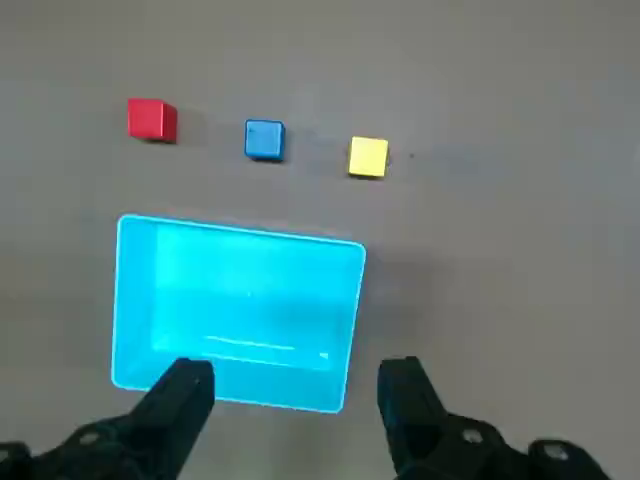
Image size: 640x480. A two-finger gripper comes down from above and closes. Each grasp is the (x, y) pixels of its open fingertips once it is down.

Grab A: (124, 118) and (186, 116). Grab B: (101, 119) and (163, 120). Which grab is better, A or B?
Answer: A

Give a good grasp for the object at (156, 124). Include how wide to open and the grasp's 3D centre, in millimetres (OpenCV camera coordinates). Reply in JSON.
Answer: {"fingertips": [[153, 146], [156, 96]], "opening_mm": 70, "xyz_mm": [-241, -175, 550]}

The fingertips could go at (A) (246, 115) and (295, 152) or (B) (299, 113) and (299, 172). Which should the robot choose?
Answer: A

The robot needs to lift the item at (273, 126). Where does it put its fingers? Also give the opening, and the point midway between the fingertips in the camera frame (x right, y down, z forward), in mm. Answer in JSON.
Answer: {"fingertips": [[242, 139], [291, 143]], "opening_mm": 71, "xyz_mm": [-80, -147, 552]}

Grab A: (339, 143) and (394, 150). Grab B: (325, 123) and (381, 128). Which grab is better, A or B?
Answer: A

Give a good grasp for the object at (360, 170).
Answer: [[342, 155], [389, 160]]

